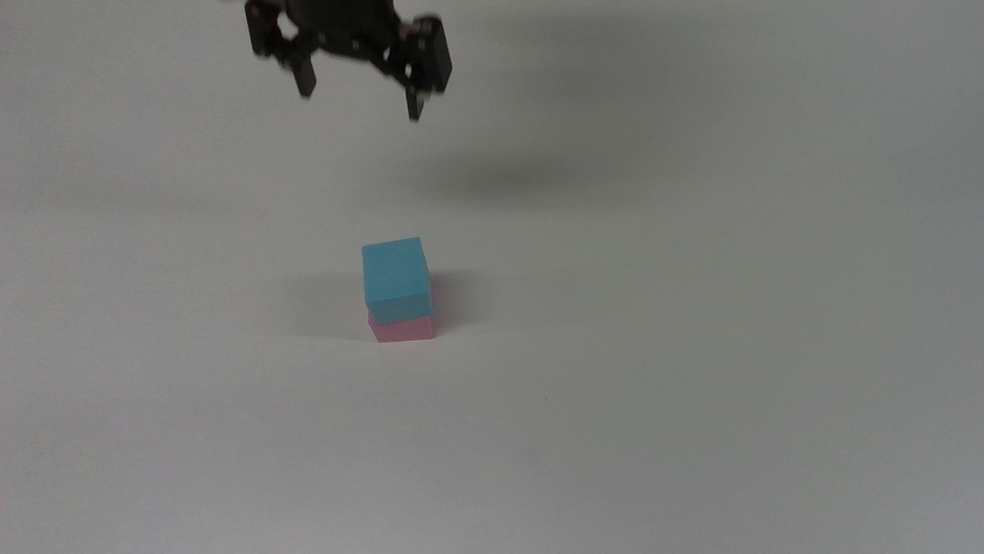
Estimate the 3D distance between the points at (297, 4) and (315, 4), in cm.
1.8
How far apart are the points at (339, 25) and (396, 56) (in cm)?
7.1
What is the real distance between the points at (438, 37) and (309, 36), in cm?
9.3
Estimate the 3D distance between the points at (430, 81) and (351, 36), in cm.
6.7
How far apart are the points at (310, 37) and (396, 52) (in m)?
0.064
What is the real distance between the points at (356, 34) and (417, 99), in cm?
7.8
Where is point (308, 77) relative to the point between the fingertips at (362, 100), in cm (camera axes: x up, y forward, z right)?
1.6, -1.3, -4.1
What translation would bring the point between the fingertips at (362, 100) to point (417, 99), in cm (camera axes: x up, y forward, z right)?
-0.5, -2.5, 5.1
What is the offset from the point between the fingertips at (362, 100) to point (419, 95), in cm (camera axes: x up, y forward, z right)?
-0.3, -3.1, 5.4
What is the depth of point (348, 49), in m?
0.601
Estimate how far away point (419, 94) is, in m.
0.637
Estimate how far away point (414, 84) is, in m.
0.620
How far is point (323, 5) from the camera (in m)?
0.530
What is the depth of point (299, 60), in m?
0.622
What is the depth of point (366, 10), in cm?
54.4
